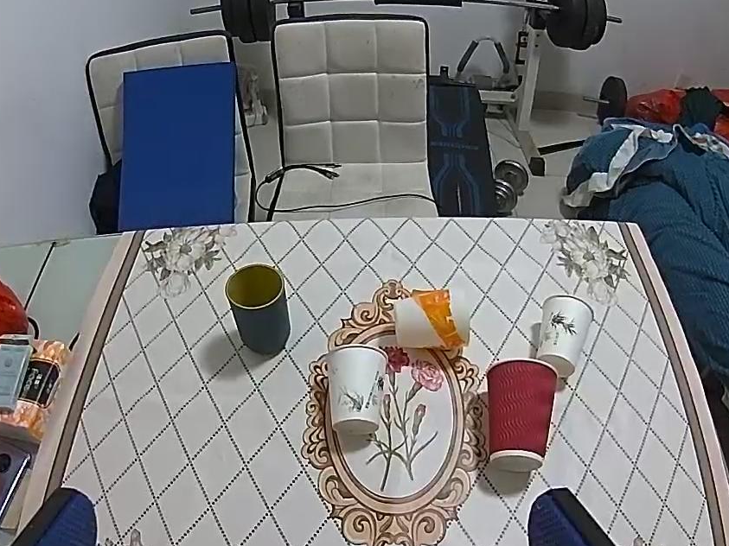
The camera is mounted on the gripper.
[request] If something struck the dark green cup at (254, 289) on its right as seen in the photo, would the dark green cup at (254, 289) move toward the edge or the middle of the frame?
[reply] the edge
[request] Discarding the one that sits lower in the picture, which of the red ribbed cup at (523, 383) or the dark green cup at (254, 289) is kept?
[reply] the dark green cup
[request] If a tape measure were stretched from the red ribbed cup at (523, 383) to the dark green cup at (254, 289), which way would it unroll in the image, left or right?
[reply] left
